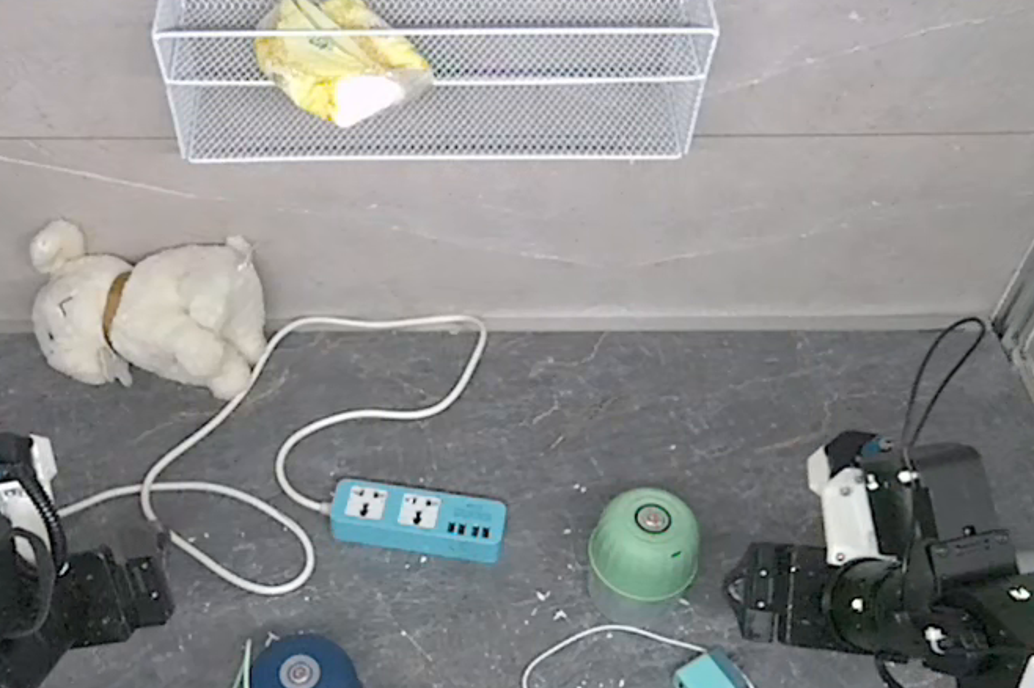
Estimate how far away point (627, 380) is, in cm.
119.1
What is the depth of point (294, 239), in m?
1.183
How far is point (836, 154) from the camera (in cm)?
110.7
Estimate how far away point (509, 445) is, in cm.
113.2
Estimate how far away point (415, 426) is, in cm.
115.3
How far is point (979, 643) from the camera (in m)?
0.588
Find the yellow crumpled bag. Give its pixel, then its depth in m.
(337, 54), 0.865 m
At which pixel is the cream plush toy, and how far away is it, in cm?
(205, 302), 111.2 cm
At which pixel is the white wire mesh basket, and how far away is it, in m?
(596, 41), 0.929 m
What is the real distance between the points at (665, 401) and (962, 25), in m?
0.429
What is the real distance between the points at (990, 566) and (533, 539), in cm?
47.1
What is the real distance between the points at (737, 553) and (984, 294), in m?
0.471
